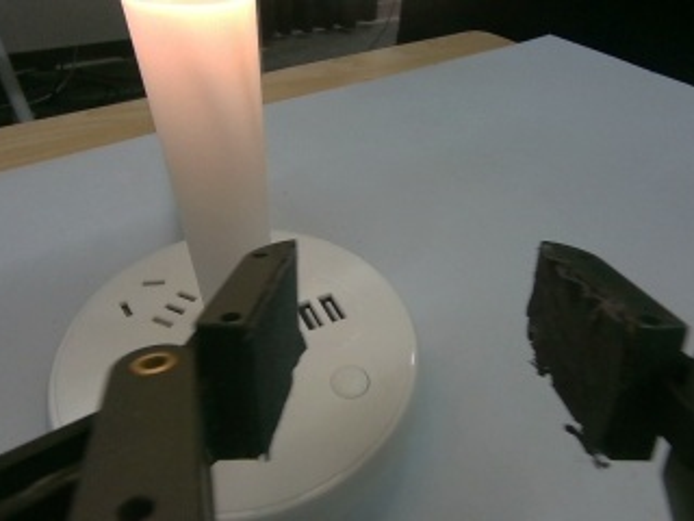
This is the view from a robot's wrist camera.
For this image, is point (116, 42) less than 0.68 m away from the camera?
no
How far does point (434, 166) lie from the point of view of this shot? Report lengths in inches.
approximately 11.9 in
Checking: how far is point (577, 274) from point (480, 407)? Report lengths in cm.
approximately 10.6 cm
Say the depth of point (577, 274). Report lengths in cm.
approximately 8.4 cm
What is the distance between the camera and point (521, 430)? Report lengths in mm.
approximately 169 mm
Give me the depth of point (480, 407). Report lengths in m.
approximately 0.176 m
